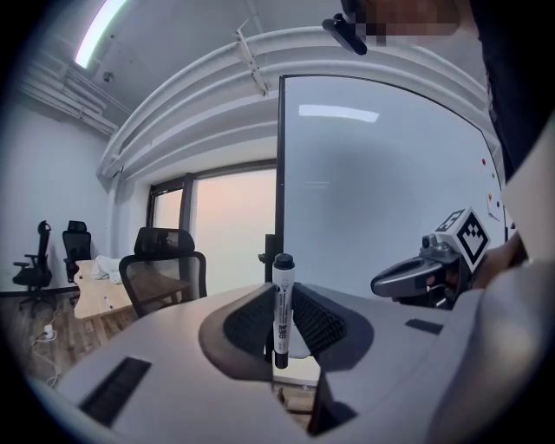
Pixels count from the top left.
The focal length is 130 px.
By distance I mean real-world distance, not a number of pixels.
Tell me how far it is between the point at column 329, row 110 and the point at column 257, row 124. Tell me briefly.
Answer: Somewhere around 77.1 cm.
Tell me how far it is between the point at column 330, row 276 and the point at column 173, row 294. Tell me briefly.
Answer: Somewhere around 84.4 cm.
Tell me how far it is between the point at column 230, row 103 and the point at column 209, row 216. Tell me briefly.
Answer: Somewhere around 101.2 cm.
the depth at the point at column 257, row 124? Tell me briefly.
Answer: Looks like 85.5 cm.
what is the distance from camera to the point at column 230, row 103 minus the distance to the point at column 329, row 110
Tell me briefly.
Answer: by 40.7 cm
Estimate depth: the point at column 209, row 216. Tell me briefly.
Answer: It's about 123.4 cm away.
